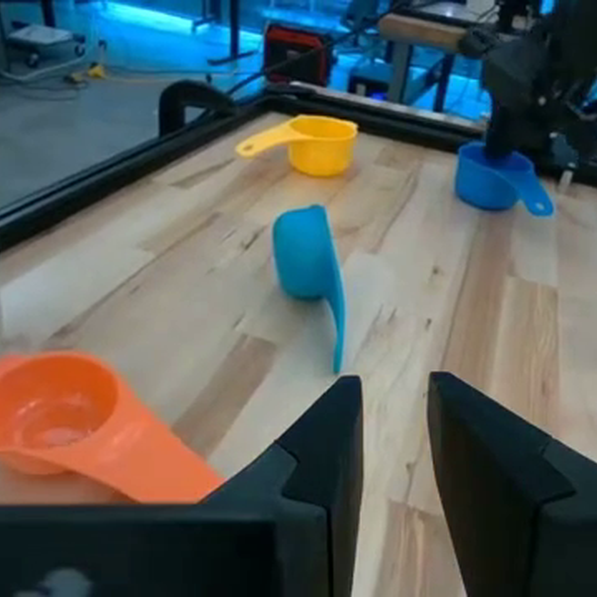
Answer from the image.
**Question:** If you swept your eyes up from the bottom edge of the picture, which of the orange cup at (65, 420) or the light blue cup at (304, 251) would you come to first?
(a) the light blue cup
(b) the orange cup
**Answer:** (b)

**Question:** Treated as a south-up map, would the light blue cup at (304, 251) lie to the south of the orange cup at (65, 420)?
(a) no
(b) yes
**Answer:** (b)

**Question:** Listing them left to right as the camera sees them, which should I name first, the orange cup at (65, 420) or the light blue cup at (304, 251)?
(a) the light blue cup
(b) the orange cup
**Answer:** (b)

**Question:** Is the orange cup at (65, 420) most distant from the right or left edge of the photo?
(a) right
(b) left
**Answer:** (a)

